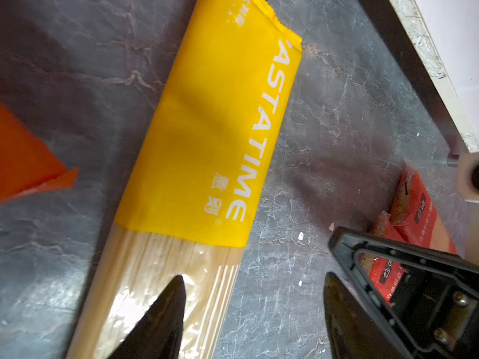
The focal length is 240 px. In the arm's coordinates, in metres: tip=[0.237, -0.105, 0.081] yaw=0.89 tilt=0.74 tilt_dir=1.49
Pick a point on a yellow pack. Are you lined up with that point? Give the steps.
Yellow pack: pixel (192, 192)
Spot straight below the gripper: (197, 241)
Offset right in the image ≈ -0.001 m
Offset up in the image ≈ 0.027 m
Image right, in the arm's axes = (cos(yaw), sin(yaw)) = (cos(0.89), sin(0.89)) = (0.629, 0.777)
Image up, in the arm's axes = (-sin(yaw), cos(yaw)) = (-0.777, 0.629)
Move = offset right × image right + offset up × image up = -0.001 × (0.629, 0.777) + 0.027 × (-0.777, 0.629) = (-0.022, 0.016) m
New position = tip + move = (0.237, -0.105) + (-0.022, 0.016) = (0.215, -0.089) m
Length of the move = √((-0.022)² + 0.016²) = 0.027 m
Lined up (within 0.02 m)? 0.027 ≥ 0.02, so no
